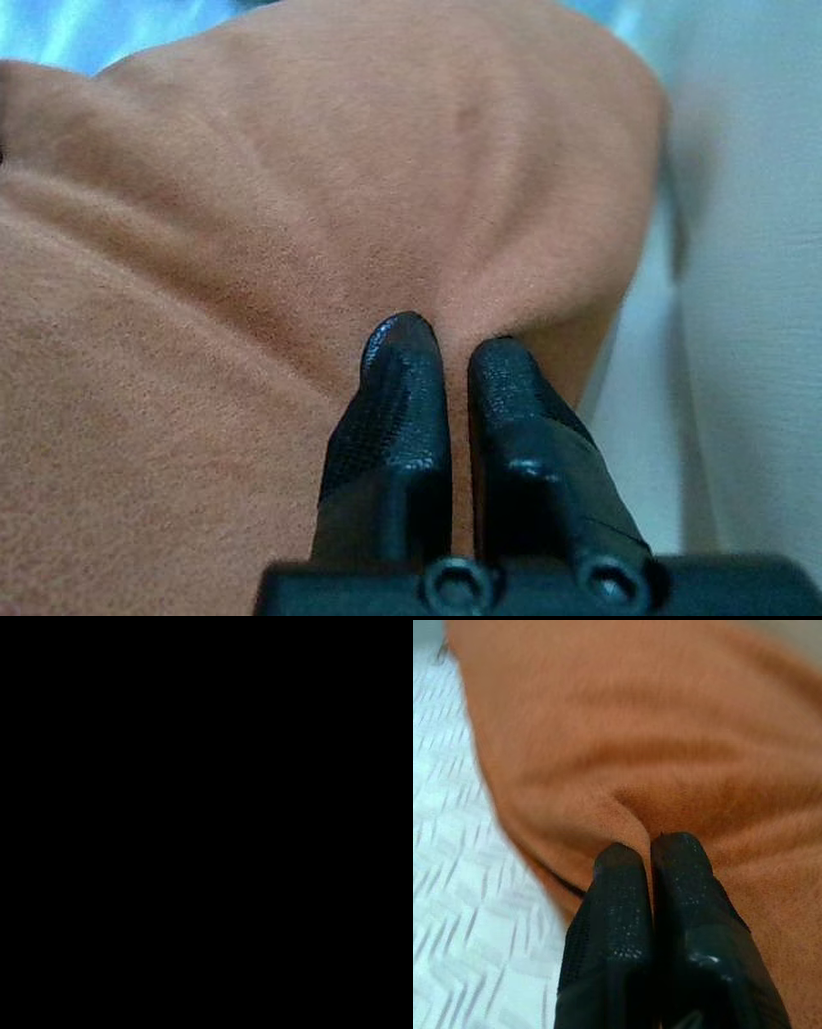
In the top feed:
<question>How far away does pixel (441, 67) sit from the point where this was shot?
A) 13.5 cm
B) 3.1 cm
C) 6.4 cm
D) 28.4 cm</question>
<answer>A)</answer>
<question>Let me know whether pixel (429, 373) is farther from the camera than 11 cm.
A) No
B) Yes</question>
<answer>A)</answer>
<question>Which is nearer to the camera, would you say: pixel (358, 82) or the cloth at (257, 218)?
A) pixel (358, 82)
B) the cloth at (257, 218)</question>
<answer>B)</answer>
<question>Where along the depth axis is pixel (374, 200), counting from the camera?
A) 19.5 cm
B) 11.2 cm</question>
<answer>B)</answer>
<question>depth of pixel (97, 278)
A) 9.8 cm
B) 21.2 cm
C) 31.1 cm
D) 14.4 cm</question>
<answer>A)</answer>
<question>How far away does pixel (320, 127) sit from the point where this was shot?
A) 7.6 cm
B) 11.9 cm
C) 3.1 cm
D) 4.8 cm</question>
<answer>B)</answer>
